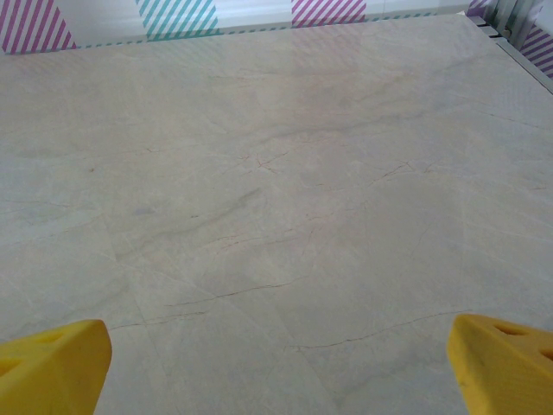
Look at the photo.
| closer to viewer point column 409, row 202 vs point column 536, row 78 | Point column 409, row 202. |
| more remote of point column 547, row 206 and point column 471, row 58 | Point column 471, row 58. |
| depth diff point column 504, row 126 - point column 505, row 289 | 82 mm. |
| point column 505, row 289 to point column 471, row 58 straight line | 246 mm. |
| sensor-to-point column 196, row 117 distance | 280 mm. |
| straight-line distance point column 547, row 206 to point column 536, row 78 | 163 mm. |
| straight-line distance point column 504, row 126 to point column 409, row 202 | 114 mm. |
